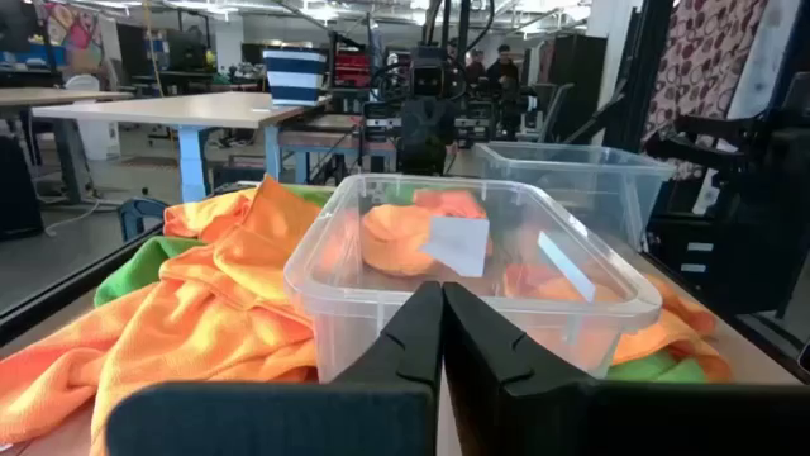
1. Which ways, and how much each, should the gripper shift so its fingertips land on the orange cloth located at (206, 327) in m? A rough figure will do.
0.18m to the left, 0.14m down, 0.20m forward
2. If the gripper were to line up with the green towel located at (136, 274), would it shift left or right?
left
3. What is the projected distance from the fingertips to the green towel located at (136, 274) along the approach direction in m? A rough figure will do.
0.28m
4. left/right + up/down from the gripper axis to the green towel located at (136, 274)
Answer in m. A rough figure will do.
0.29m to the left, 0.13m down
